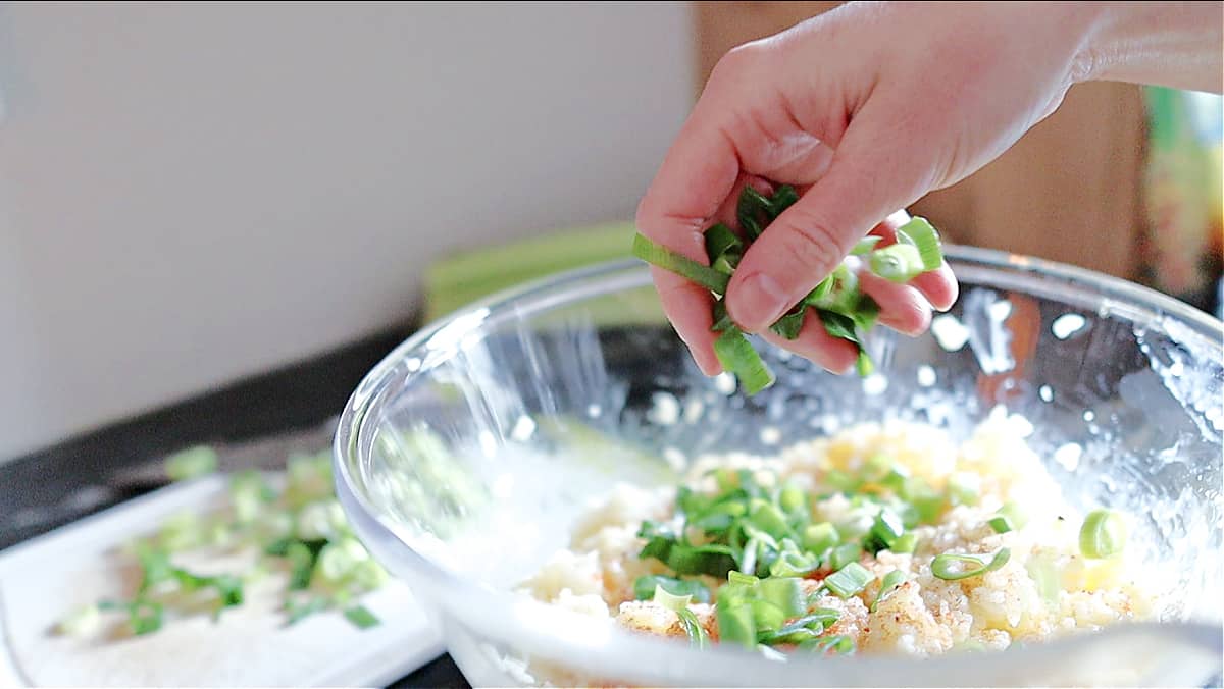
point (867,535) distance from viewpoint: 59 centimeters
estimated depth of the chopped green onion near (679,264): 55 centimeters
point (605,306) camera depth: 69 centimeters
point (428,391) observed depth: 61 centimeters
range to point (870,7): 50 centimeters
